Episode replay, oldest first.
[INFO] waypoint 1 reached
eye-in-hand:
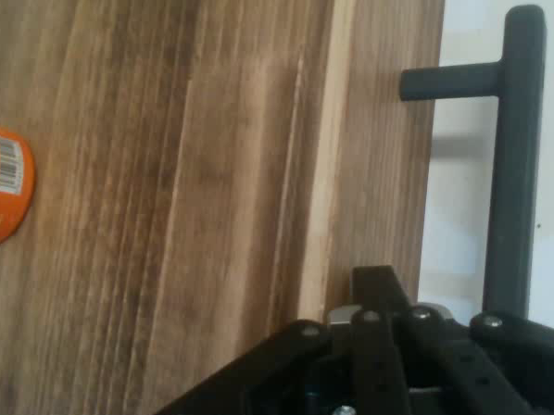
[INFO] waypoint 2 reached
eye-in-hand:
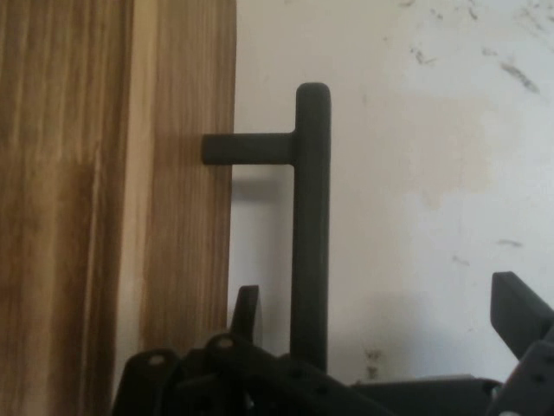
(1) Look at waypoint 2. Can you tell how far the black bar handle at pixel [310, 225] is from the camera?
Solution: Approximately 20.8 cm.
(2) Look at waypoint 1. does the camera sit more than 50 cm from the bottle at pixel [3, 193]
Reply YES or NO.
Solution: NO
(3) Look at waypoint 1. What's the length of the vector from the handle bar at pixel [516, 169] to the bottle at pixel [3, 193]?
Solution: Roughly 20.3 cm.
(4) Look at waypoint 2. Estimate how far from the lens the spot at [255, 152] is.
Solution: I'd say 22.3 cm.
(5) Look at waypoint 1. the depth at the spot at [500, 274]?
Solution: The camera is 20.5 cm from the spot at [500, 274].
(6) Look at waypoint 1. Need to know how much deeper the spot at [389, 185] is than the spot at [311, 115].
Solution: The spot at [389, 185] sits 4.8 cm further back.
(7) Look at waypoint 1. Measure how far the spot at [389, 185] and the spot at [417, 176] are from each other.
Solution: Around 3.8 cm.
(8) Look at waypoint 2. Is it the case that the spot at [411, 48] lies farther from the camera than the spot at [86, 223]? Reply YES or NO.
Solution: YES
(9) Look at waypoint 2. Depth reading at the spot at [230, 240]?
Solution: 28.5 cm.
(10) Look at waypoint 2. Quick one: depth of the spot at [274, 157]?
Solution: Somewhere near 22.2 cm.
